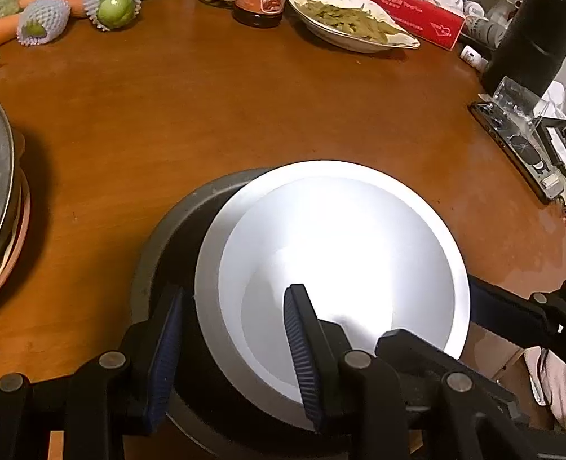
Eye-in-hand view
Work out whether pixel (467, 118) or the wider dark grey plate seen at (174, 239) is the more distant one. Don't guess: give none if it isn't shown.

Pixel (467, 118)

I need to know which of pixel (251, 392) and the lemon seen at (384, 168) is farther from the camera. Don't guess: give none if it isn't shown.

none

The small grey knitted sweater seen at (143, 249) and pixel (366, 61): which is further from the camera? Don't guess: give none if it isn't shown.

none

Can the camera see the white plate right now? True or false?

True

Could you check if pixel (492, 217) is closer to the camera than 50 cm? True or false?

True

